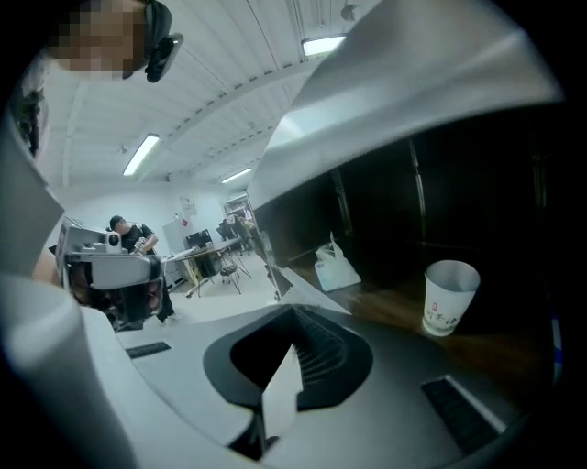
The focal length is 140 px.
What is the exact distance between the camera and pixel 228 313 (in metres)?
1.380

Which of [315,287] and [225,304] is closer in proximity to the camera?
[315,287]

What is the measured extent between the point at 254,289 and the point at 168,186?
3438mm

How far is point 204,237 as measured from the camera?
271.8 centimetres

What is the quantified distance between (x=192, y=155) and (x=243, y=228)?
220.2cm

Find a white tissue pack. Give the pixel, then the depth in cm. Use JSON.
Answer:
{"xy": [335, 267], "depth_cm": 29.9}

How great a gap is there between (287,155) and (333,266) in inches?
10.03

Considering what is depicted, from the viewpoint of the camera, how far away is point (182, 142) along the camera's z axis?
1.905 m

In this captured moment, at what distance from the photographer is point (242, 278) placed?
2176 mm

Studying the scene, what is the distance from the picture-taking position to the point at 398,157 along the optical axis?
32.9 cm

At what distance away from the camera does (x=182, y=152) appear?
222.6cm

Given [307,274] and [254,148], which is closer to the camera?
[307,274]

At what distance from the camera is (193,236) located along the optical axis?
2616 mm

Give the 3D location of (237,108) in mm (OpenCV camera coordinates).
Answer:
(-889, -1991, 1675)

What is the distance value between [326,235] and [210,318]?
167.6cm

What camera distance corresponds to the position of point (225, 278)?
237.7 centimetres

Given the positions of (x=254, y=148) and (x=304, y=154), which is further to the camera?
(x=254, y=148)

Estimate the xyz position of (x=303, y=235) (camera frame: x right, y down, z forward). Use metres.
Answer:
(0.042, 0.012, 0.564)

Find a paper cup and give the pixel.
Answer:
[448,298]
